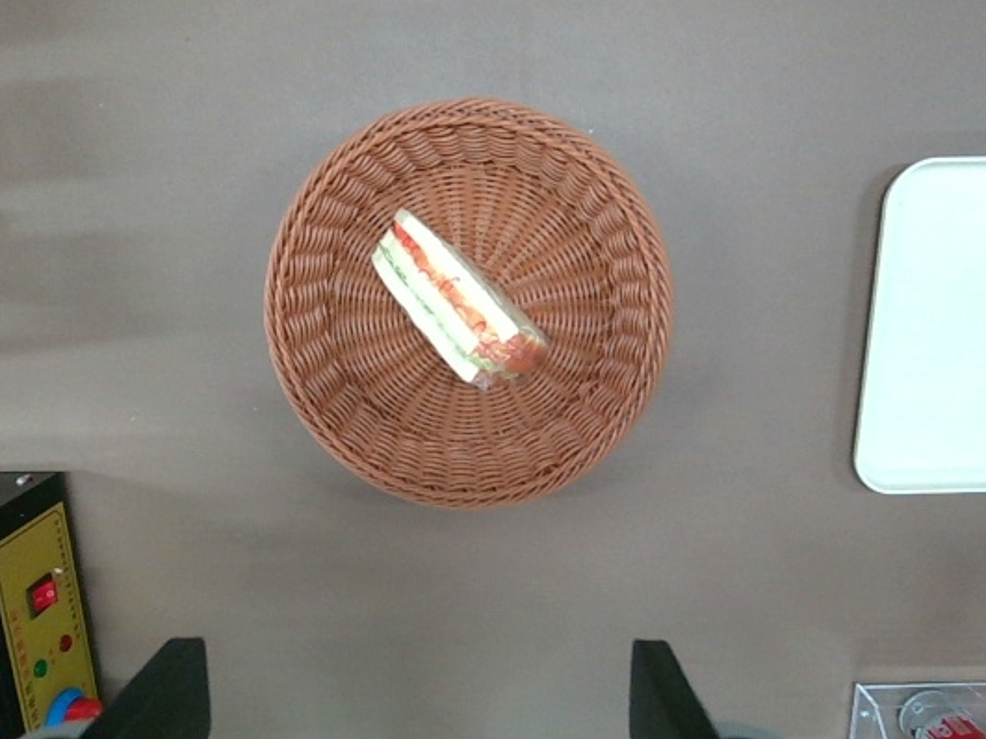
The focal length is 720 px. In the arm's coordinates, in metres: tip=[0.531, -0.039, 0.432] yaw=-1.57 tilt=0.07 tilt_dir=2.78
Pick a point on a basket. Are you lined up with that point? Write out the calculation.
Basket: pixel (507, 182)
Spot straight below the gripper: (473, 362)
Error right in the image ≈ 0.028 m
Error up in the image ≈ 0.137 m
Image right, in the arm's axes = (cos(yaw), sin(yaw)) = (cos(-1.57), sin(-1.57)) = (0.001, -1.000)
Image up, in the arm's axes = (-sin(yaw), cos(yaw)) = (1.000, 0.001)
Move = error right · image right + error up · image up = 0.028 · (0.001, -1.000) + 0.137 · (1.000, 0.001) = (0.137, -0.028) m
New position = tip + move = (0.531, -0.039) + (0.137, -0.028) = (0.668, -0.067) m
Distance to move = √(0.137² + (-0.028)²) = 0.140 m
Lined up (within 0.02 m)? 0.140 ≥ 0.02, so no
